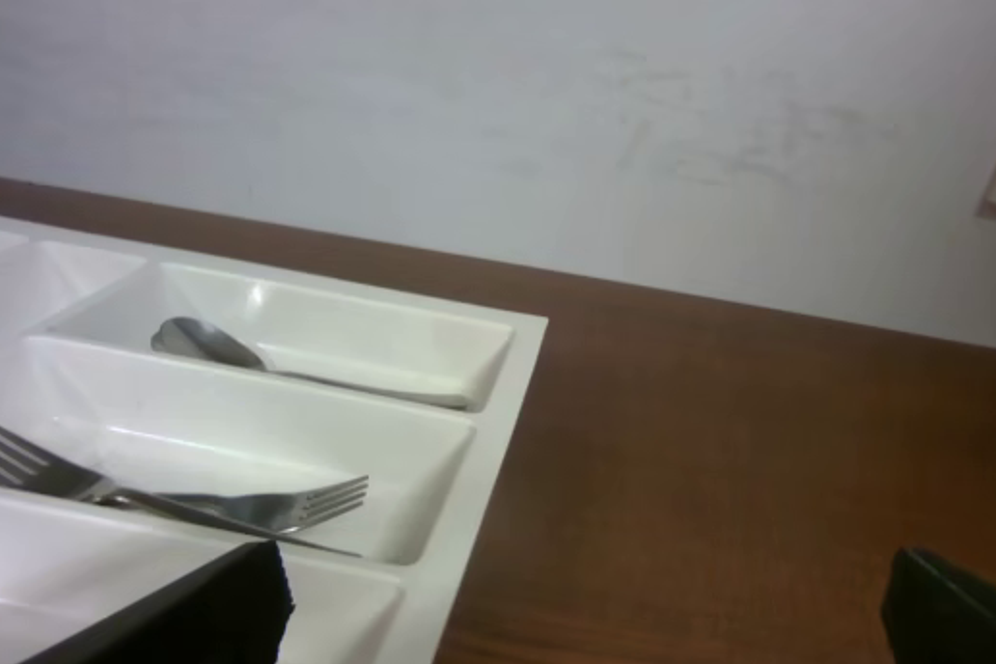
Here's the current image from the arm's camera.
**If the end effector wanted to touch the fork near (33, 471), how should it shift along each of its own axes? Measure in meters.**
0.26 meters to the left; 0.11 meters down; 0.17 meters forward.

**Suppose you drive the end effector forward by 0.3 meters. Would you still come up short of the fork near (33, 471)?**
No.

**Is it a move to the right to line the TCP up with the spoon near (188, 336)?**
No.

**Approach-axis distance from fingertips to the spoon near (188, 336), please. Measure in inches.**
Approx. 11 inches.

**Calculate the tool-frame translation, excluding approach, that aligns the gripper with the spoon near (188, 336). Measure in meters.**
0.25 meters to the left; 0.09 meters down.

